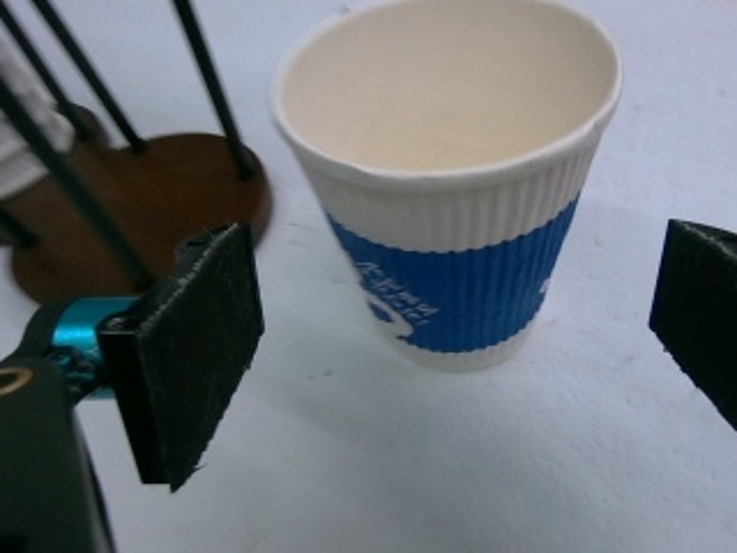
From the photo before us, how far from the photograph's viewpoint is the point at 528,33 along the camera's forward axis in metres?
0.120

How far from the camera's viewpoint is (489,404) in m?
0.150

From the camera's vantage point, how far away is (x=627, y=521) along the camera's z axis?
12.4cm

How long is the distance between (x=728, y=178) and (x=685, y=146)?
0.083ft

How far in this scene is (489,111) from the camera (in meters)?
0.136

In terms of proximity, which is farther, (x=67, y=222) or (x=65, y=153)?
(x=65, y=153)

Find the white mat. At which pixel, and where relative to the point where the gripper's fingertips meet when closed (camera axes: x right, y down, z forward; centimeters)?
(572, 485), offset (3.6, 5.1, 2.1)

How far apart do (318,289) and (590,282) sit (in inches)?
3.91

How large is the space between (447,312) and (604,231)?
3.87 inches

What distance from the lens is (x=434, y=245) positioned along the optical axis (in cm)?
10.1

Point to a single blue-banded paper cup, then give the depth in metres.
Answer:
[450,183], 0.086 metres

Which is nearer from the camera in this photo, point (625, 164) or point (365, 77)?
point (365, 77)

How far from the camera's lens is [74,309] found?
0.081 m

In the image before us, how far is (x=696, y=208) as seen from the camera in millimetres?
186

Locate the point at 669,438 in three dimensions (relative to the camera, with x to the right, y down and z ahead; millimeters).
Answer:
(86, 46, 135)

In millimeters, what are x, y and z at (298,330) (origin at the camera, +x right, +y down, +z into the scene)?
(-24, 19, 180)

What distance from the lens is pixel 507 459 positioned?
5.48 inches

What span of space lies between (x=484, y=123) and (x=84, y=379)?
4.42 inches

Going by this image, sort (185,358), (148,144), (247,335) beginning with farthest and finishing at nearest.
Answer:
(148,144)
(247,335)
(185,358)
